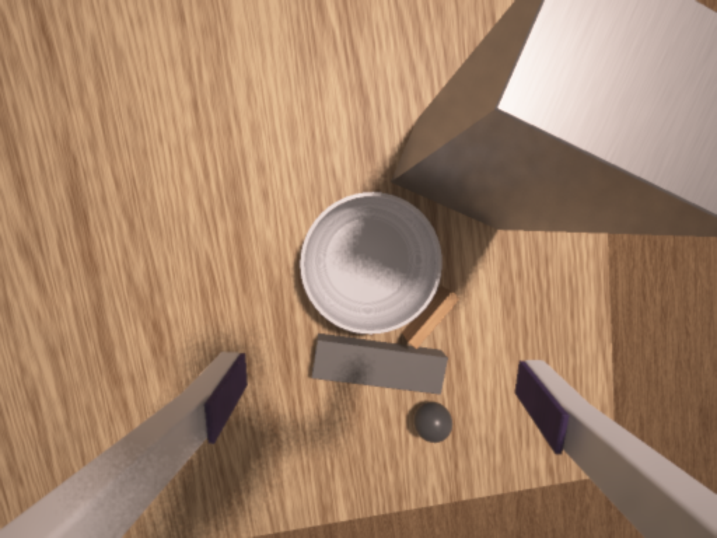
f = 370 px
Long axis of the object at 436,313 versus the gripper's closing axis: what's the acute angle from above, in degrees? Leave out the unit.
51
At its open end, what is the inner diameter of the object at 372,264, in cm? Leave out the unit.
12.1
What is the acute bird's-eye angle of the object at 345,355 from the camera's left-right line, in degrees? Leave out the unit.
9
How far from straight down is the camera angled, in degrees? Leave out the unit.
8
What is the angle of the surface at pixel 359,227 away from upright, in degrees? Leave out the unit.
89
